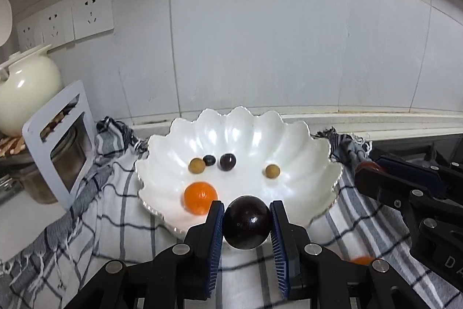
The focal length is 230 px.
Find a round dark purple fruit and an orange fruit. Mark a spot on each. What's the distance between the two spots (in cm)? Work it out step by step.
Round dark purple fruit: pixel (248, 218), depth ≈ 10.5 cm
Orange fruit: pixel (201, 194), depth ≈ 28.0 cm
Difference across the image ≈ 6.3 cm
Depth difference = 28.0 − 10.5 = 17.5 cm
Straight-line distance = √(difference across the image² + depth difference²) = √(6.3² + 17.5²) = 18.6 cm
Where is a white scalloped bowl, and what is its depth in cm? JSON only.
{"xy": [260, 140], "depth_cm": 41.6}
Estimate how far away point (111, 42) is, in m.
0.322
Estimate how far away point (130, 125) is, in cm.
42.5
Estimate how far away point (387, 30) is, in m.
0.372
